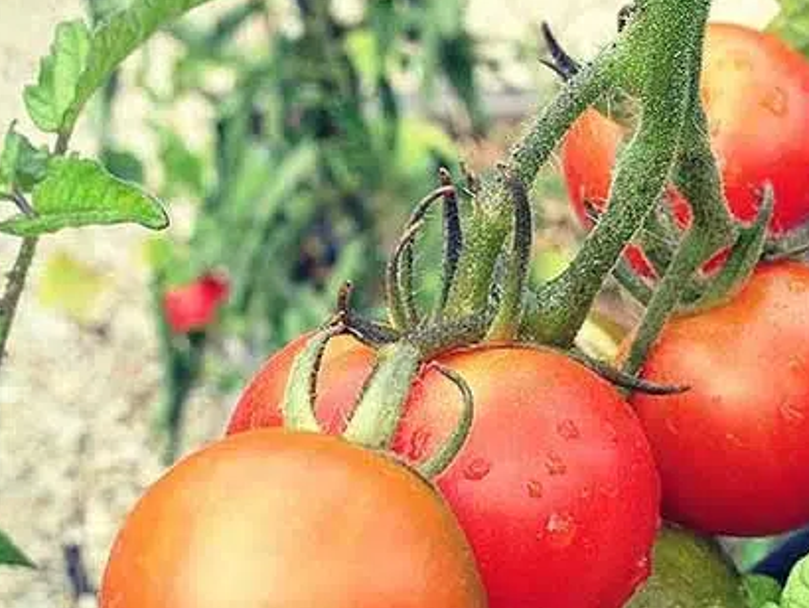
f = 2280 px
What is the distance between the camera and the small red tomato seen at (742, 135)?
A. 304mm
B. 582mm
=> A
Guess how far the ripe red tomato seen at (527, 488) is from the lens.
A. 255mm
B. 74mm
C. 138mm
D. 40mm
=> A
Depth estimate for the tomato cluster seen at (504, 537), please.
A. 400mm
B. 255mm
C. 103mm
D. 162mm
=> B
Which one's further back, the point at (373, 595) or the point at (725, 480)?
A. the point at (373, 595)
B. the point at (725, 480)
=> B
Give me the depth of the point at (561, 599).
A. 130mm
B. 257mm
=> B
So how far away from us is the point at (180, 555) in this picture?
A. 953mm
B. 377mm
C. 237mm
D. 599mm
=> C
